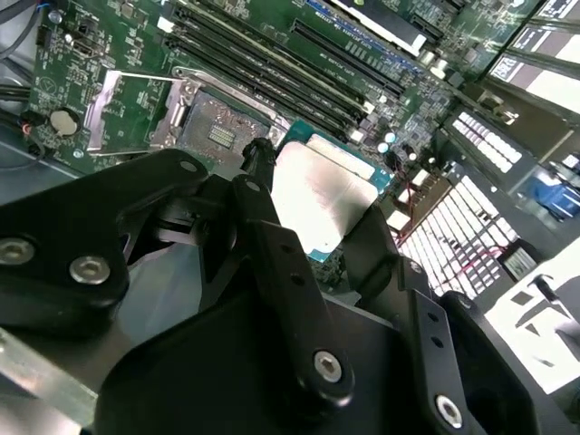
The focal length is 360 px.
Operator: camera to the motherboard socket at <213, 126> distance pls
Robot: about 279 millimeters
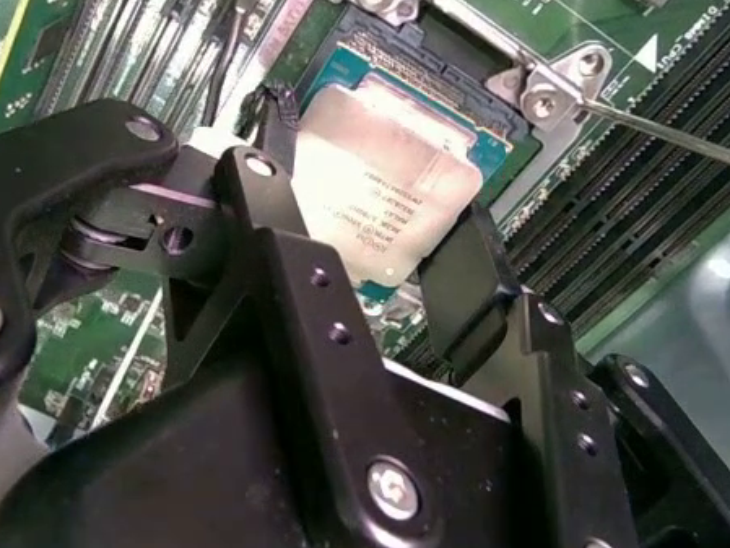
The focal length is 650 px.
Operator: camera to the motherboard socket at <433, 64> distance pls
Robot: about 145 millimeters
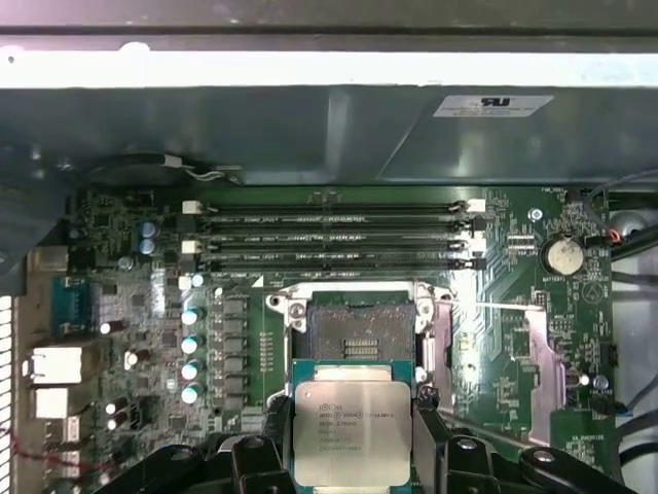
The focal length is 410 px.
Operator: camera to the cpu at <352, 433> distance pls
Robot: about 149 millimeters
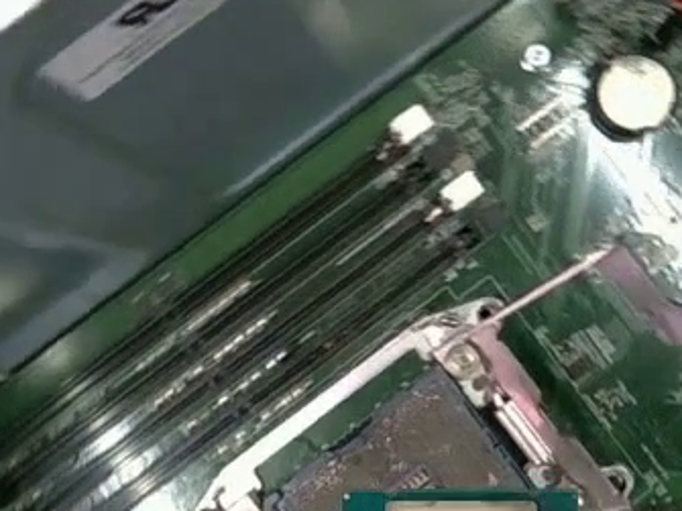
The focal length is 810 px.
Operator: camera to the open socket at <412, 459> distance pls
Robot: about 207 millimeters
